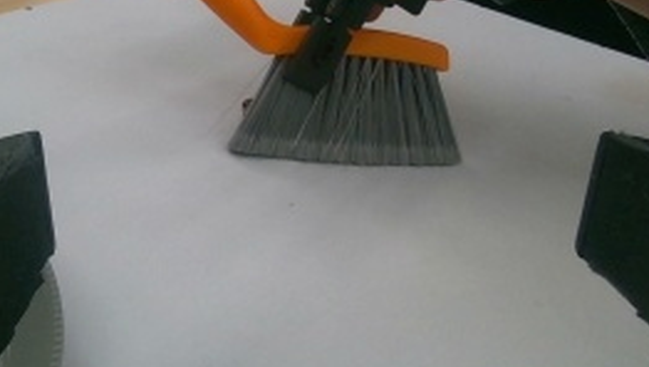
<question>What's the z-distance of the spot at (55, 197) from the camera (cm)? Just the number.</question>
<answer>24.9</answer>
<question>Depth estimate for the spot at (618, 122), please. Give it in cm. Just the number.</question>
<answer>44.4</answer>
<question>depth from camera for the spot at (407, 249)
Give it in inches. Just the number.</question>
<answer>10.9</answer>
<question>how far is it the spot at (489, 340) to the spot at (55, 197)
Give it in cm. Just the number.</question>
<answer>20.8</answer>
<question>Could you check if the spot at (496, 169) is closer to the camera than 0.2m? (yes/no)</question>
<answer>no</answer>
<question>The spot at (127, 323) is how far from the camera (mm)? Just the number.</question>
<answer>207</answer>
